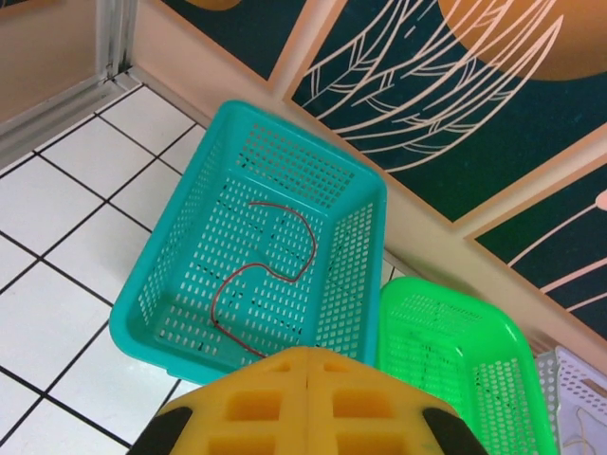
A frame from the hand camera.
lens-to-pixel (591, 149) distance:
427 mm
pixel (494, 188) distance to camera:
509 mm
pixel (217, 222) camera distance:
519 mm
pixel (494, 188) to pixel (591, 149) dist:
113 mm
